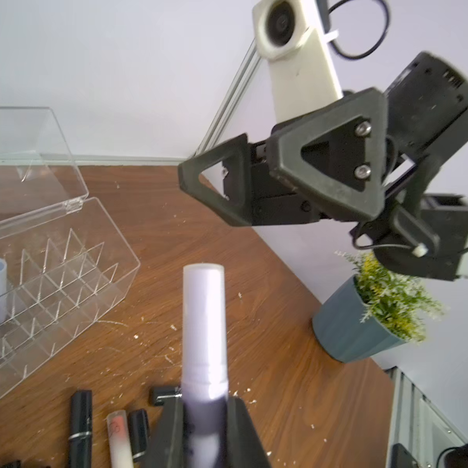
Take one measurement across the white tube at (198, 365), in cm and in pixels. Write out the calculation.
True size ≈ 1.4 cm
Edges: (182, 365), (226, 365)
Size in the image = 226 - 182 = 44 px
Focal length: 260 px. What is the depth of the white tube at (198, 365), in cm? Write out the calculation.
Distance from the camera = focal length · true size / size in the image = 260 · 1.4 / 44 = 8.3 cm
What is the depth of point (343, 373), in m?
0.495
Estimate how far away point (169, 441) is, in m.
0.070
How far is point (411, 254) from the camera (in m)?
0.224
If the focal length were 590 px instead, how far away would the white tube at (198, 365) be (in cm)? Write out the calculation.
Distance from the camera = focal length · true size / size in the image = 590 · 1.4 / 44 = 18.8 cm
